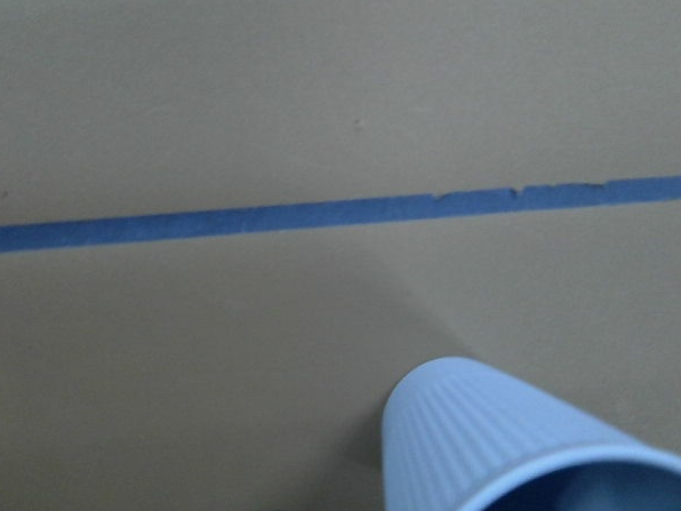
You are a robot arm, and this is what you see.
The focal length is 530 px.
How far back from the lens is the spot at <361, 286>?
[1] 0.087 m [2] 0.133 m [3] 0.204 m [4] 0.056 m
[3] 0.204 m
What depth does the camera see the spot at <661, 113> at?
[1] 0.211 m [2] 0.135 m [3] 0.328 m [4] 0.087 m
[1] 0.211 m
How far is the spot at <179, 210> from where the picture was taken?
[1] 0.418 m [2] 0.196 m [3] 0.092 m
[2] 0.196 m
